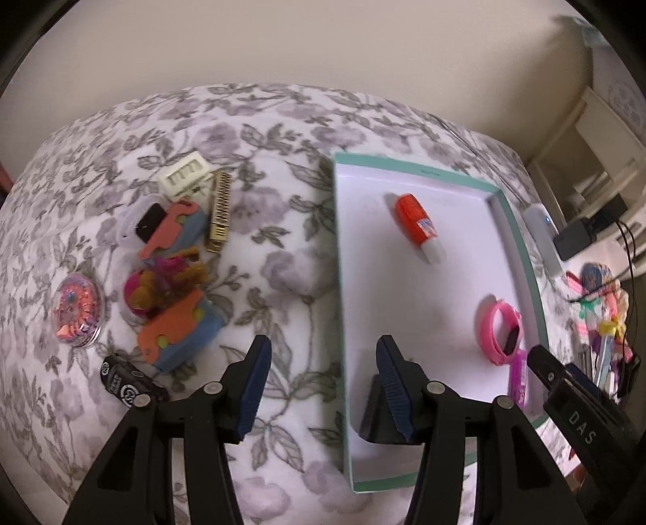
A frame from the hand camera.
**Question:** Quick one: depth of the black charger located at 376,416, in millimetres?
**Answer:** 144 mm

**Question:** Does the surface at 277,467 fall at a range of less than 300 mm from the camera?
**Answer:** Yes

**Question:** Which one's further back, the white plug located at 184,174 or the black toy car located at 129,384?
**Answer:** The white plug

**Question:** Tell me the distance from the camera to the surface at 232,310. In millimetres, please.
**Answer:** 189 mm

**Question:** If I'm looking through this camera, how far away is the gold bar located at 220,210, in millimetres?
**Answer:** 201 mm

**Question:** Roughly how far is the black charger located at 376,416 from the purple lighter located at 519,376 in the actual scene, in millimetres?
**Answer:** 171 mm

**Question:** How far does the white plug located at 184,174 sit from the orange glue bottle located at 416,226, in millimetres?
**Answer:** 233 mm

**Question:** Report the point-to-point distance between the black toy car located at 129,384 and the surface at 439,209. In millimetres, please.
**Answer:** 341 mm

